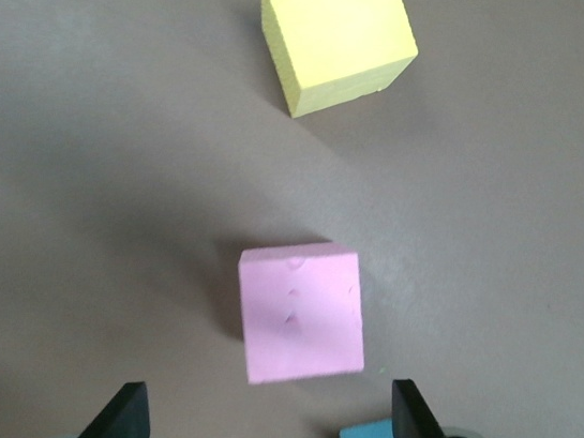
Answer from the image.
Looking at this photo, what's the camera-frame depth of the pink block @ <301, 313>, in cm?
About 21.1 cm from the camera.
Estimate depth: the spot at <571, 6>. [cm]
The depth is 27.5 cm.
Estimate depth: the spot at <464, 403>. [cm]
27.2 cm.
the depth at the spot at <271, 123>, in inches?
Maybe 10.3 in.
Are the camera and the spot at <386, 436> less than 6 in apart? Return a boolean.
false
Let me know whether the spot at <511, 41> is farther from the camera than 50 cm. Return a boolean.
false
